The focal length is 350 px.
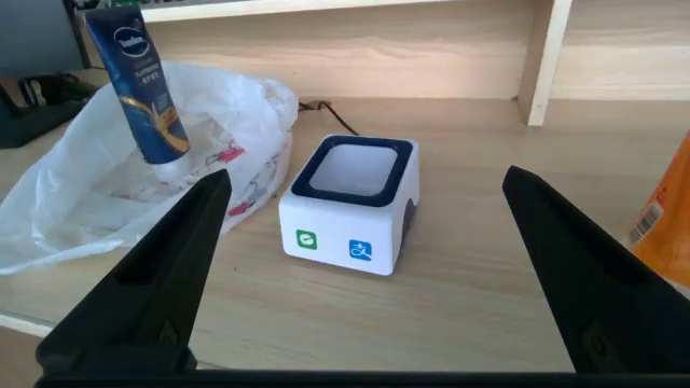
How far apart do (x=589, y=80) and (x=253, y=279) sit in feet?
1.767

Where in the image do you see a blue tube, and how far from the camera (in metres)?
(141, 92), 0.389 metres

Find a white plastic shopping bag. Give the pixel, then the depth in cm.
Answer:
[54, 194], 36.4 cm

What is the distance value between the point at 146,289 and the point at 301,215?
8.29 inches

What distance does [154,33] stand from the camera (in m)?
0.674

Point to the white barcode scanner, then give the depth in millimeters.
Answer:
(350, 216), 265 millimeters

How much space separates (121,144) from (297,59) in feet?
1.041

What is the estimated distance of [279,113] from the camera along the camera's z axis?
45.5cm

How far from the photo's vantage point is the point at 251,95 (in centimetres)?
50.2

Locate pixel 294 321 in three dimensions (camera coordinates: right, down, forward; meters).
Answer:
(-0.036, 0.094, 0.266)

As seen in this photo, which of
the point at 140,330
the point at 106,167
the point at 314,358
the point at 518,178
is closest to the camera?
the point at 140,330

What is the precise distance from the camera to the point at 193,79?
501mm

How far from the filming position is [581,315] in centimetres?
8.4

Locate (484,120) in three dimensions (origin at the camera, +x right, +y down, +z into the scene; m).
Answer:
(0.202, -0.109, 0.501)

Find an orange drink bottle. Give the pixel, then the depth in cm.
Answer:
[667, 216], 22.6 cm

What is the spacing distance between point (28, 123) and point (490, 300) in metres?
0.830

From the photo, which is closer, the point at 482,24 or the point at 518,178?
the point at 518,178

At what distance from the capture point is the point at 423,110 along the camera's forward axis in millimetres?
549

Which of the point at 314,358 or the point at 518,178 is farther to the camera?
the point at 314,358

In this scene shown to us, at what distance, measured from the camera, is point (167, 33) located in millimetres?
668

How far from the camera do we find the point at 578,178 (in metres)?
0.372
